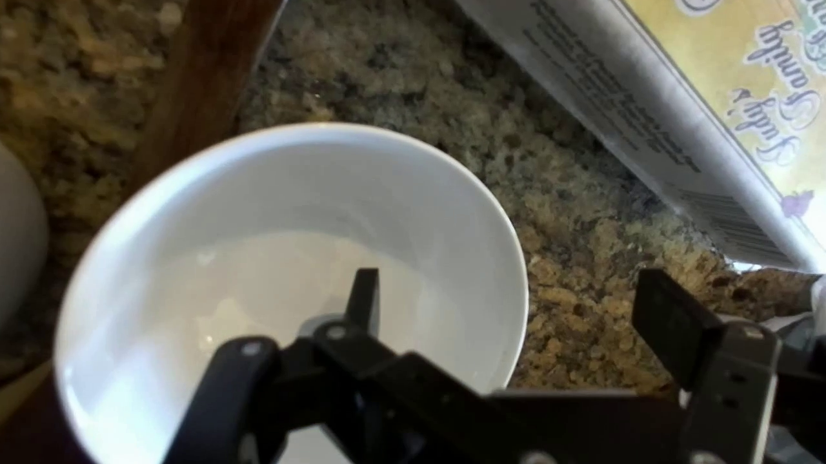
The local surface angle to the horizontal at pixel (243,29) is 8 deg.
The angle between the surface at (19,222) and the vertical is 1 deg.
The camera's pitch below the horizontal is 60 deg.
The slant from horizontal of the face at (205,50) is 34 deg.
